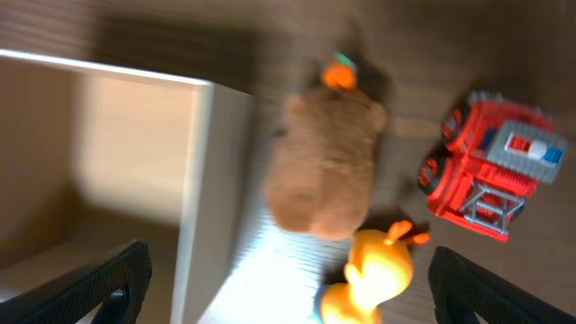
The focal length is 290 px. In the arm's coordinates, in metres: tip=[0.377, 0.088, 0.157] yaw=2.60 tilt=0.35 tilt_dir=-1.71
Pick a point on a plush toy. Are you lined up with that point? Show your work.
Plush toy: pixel (320, 172)
Going straight down, the gripper lands at: (306, 202)
Error right in the picture ≈ 0.008 m
Error up in the picture ≈ 0.019 m
Picture right, in the arm's axes = (cos(yaw), sin(yaw)) = (cos(2.60), sin(2.60)) = (-0.857, 0.516)
Picture up, in the arm's axes = (-sin(yaw), cos(yaw)) = (-0.516, -0.857)
Move = error right · picture right + error up · picture up = 0.008 · (-0.857, 0.516) + 0.019 · (-0.516, -0.857) = (-0.017, -0.012) m
New position = tip + move = (0.377, 0.088) + (-0.017, -0.012) = (0.360, 0.076) m
Distance to move = √((-0.017)² + (-0.012)²) = 0.021 m
Lined up (within 0.02 m)? 0.021 ≥ 0.02, so no
